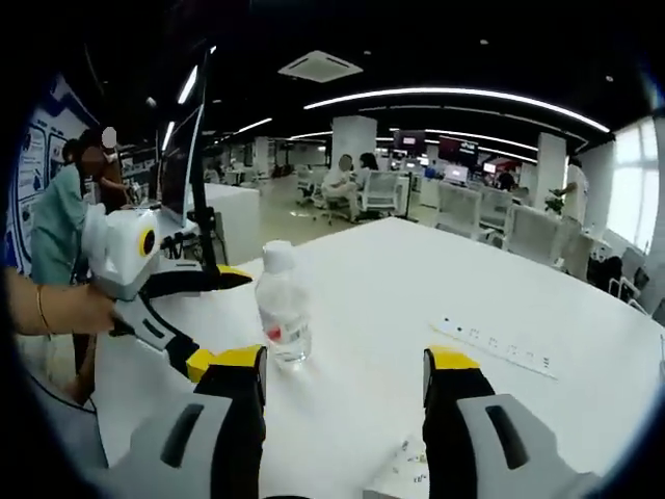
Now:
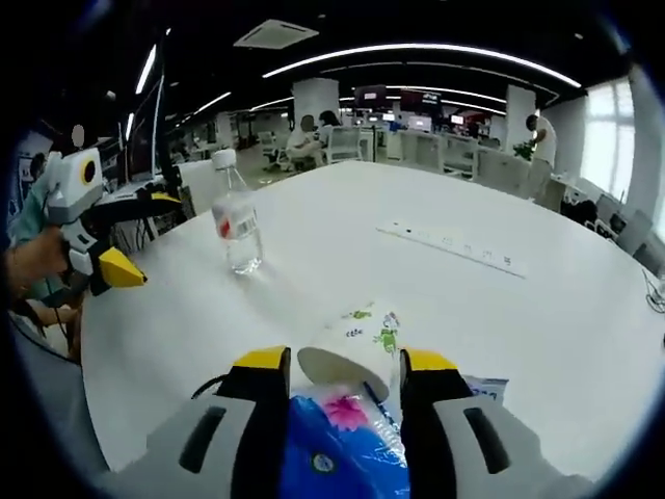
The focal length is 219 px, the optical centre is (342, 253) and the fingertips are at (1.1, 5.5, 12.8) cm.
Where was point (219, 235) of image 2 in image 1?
[266, 336]
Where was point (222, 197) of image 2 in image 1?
[277, 309]
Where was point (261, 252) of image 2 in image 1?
[309, 348]
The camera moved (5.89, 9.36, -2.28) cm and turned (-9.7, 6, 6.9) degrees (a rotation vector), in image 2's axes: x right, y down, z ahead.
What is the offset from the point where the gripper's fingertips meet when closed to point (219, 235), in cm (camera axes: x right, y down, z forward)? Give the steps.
Match in image 1: (266, 336)
Lens distortion: too large to triangulate
Estimated depth ~ 26.8 cm
Right of the camera ~ -16.9 cm
Down from the camera ~ -2.5 cm
From the fingertips = (right, down, depth) - fingertips = (-16.9, -2.5, 26.8) - (1.1, 5.5, 12.8) = (-18.0, -8.0, 14.0) cm
Would closing now pinch that exact spot? no
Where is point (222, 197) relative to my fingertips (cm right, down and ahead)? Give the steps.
Match in image 1: (277, 309)
Lens distortion: too large to triangulate
Estimated depth ~ 23.5 cm
Right of the camera ~ -14.7 cm
Down from the camera ~ -6.9 cm
From the fingertips = (right, down, depth) - fingertips = (-14.7, -6.9, 23.5) - (1.1, 5.5, 12.8) = (-15.8, -12.4, 10.7) cm
Would closing now pinch that exact spot? no
